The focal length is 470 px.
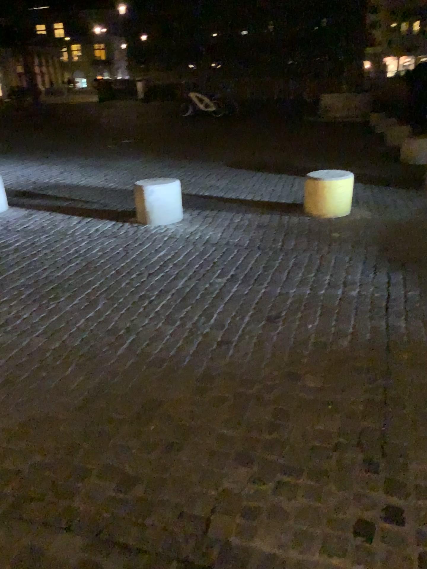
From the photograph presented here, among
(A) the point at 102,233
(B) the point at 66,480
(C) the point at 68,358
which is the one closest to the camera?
(B) the point at 66,480

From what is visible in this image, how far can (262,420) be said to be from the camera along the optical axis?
210cm

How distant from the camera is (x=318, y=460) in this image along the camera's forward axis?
1871 millimetres

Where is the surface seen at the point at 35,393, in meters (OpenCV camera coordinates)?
(-0.87, 0.57, 2.33)

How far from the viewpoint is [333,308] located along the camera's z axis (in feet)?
10.1

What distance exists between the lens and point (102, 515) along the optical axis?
1680mm

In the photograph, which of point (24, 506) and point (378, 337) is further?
point (378, 337)

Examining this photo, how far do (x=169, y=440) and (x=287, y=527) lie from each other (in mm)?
612

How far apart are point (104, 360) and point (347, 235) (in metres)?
2.93

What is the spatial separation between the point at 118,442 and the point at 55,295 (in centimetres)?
167

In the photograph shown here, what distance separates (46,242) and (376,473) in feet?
12.3

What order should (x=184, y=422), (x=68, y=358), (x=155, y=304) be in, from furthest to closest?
(x=155, y=304), (x=68, y=358), (x=184, y=422)

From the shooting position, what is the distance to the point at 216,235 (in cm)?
472

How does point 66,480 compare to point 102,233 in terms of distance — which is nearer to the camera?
point 66,480

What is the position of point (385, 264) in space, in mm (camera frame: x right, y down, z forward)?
(1389, -111, 3809)

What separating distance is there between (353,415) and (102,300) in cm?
190

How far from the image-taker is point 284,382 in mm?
2355

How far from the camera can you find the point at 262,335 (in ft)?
9.12

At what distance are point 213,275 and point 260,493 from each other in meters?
2.11

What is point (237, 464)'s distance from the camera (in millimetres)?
1866

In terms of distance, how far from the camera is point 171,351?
8.71ft

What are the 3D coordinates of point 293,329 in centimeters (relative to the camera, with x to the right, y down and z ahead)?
(49, 31, 284)
